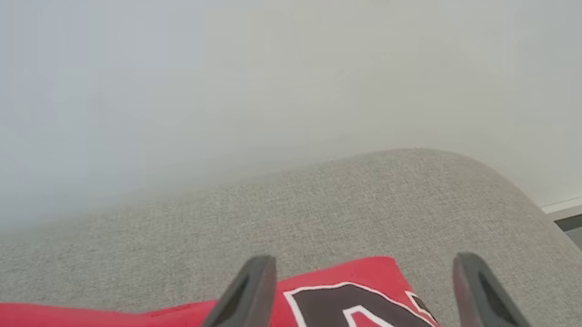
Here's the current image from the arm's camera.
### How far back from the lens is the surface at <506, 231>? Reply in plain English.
The estimated depth of the surface at <506, 231> from the camera is 9.4 inches.

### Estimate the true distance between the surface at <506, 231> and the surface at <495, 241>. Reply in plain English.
Straight-line distance, the surface at <506, 231> to the surface at <495, 241>: 0.5 inches.

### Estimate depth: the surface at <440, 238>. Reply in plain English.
The estimated depth of the surface at <440, 238> from the camera is 9.6 inches.

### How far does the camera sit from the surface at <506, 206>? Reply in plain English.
The surface at <506, 206> has a depth from the camera of 10.1 inches.

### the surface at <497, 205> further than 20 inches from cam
Nope

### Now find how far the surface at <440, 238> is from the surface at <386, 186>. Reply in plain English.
The surface at <386, 186> and the surface at <440, 238> are 2.3 inches apart.

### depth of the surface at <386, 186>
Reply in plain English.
The estimated depth of the surface at <386, 186> from the camera is 11.4 inches.

